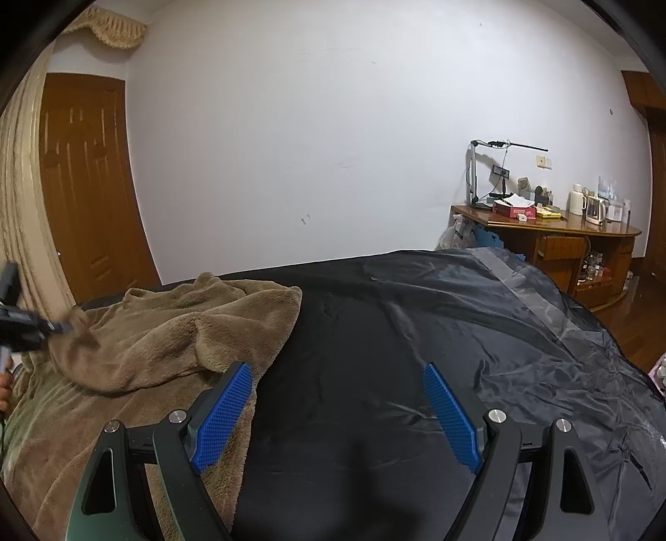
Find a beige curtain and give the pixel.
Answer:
(21, 208)

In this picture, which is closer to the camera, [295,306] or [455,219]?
[295,306]

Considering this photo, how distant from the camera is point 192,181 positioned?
1.382 meters

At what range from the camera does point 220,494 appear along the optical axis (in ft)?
0.388

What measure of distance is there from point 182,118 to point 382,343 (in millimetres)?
1844

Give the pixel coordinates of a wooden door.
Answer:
(88, 187)

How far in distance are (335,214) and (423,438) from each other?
57.94 inches

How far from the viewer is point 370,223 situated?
1540mm

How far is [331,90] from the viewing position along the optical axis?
1.149m

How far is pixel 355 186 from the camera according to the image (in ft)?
4.695

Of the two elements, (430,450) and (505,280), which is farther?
(505,280)

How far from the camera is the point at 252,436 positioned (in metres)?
0.179

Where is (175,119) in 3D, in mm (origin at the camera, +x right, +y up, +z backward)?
(-1079, 1154, -1164)

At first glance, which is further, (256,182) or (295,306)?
(256,182)

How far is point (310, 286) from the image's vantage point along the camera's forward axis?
41.1 cm

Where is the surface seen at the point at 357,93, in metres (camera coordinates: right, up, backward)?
(0.118, 1.157, -1.155)

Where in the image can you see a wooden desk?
(554,233)

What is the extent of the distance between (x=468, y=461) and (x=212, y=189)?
175.0 centimetres

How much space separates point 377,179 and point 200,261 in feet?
4.359

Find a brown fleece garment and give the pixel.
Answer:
(167, 325)

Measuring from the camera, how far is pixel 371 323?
304 mm

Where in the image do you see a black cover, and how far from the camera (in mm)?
(416,333), 276 mm
